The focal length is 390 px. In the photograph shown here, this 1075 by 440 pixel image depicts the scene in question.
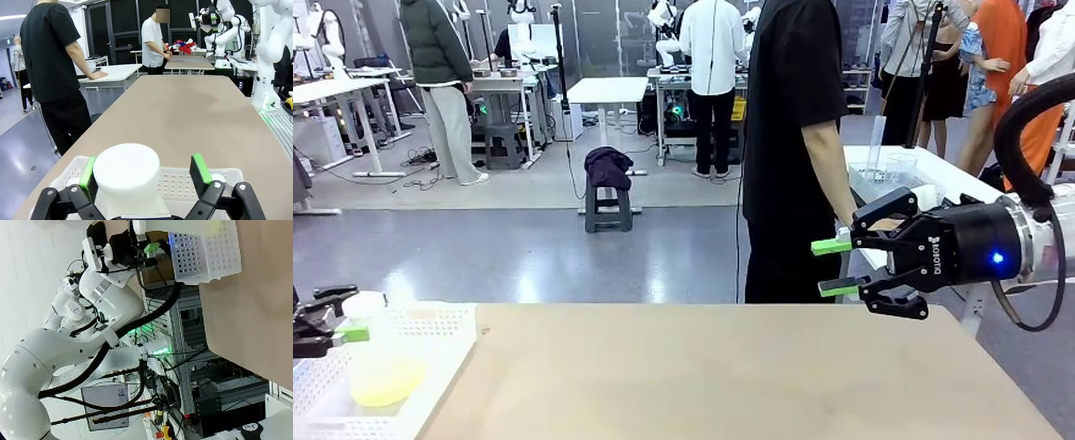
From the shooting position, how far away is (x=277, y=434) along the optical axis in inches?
31.80

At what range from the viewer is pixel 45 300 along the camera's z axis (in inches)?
176.74

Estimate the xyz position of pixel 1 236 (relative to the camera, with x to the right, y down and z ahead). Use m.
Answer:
(-1.672, -1.116, 4.225)

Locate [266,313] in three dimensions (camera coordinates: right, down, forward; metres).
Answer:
(0.212, -0.032, 0.663)

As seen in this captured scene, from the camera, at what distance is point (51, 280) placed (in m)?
4.484

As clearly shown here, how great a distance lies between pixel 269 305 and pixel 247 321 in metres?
0.104

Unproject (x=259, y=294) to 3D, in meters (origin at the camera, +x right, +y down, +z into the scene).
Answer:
(0.201, -0.067, 0.674)

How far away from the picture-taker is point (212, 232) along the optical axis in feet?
2.281

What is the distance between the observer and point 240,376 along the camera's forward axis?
2.203 m

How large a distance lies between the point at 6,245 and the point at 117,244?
383.8 cm

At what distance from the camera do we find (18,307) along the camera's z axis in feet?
14.430

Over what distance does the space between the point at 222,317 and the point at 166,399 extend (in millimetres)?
1244

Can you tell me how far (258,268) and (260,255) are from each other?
0.026 meters

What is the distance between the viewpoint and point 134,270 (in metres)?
0.891

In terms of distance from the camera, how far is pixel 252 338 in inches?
28.89

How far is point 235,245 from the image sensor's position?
2.343 feet

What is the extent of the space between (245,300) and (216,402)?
134.5 cm
